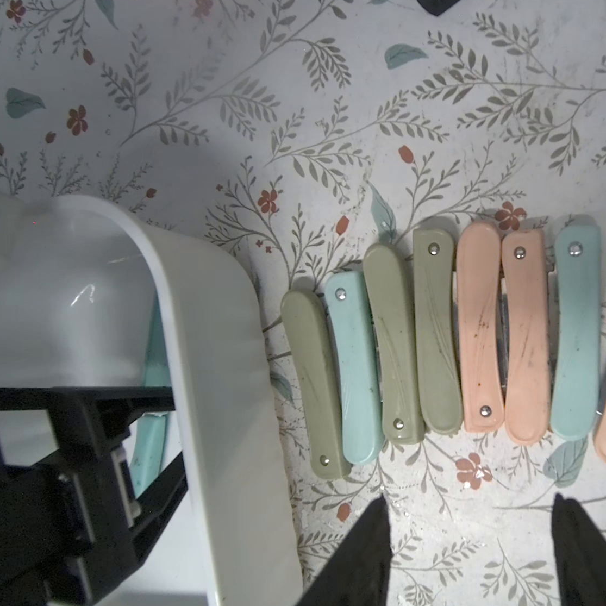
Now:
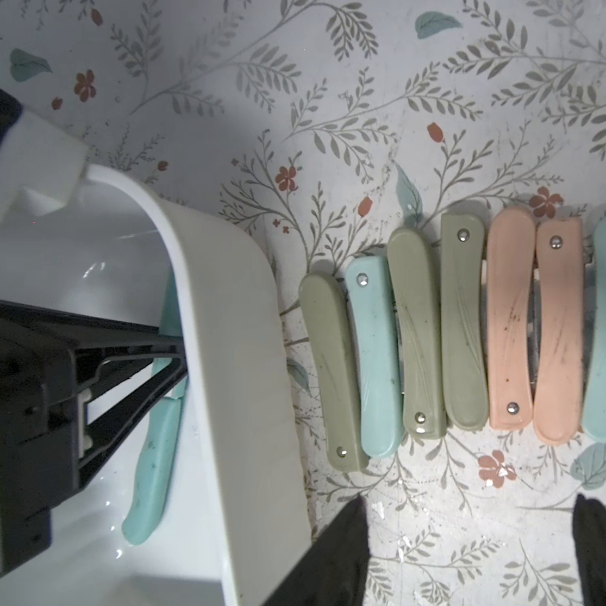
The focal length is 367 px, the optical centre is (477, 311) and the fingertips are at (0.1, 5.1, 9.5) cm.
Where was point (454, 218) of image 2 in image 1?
[424, 233]
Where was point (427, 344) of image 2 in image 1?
[403, 353]
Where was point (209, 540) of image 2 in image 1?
[196, 556]
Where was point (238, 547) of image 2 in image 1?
[224, 562]
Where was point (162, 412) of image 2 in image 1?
[147, 430]
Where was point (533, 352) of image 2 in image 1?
[502, 357]
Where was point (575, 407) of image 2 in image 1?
[543, 408]
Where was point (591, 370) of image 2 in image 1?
[557, 372]
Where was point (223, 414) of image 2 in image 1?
[209, 432]
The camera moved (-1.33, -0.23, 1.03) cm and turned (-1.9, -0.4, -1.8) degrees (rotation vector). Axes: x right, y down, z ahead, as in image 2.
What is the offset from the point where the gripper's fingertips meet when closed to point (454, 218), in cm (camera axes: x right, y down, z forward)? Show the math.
In image 1: (424, 233)
Lens distortion: small
Without the rotation = (424, 233) rotated by (1.9, 0.4, 1.8) degrees = (429, 219)
Parallax in x = 429 - 454 = -25 px
Pixels from centre = 429 - 477 = -48 px
Depth = (focal length * move right - pixels from centre * move ahead) / parallax = (367 * (-1.33) - (-48) * 1.03) / (-25) = (-488.11 - (-49.44)) / (-25) = -438.67 / (-25) = 17.5 cm
Right of the camera ~ -1.1 cm
Down from the camera ~ -4.2 cm
From the fingertips = (right, down, depth) - fingertips = (-1.1, -4.2, 17.5) - (0.1, 5.1, 9.5) = (-1.2, -9.3, 8.0) cm
Is that point where the fingertips would close? no
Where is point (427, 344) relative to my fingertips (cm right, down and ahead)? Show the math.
In image 1: (403, 353)
Lens distortion: small
Without the rotation = (403, 353) rotated by (1.9, 0.4, 1.8) degrees = (405, 338)
Parallax in x = 405 - 427 = -22 px
Pixels from centre = 405 - 477 = -72 px
Depth = (focal length * move right - pixels from centre * move ahead) / parallax = (367 * (-1.33) - (-72) * 1.03) / (-22) = (-488.11 - (-74.16)) / (-22) = -413.95 / (-22) = 18.8 cm
Right of the camera = (x - centre x) * depth / focal length = (427 - 477) * 18.8 / 367 = -2.6 cm
Down from the camera = (y - centre y) * depth / focal length = (344 - 311) * 18.8 / 367 = 1.7 cm
From the fingertips = (right, down, depth) - fingertips = (-2.6, 1.7, 18.8) - (0.1, 5.1, 9.5) = (-2.7, -3.4, 9.3) cm
Is that point where the fingertips would close? no
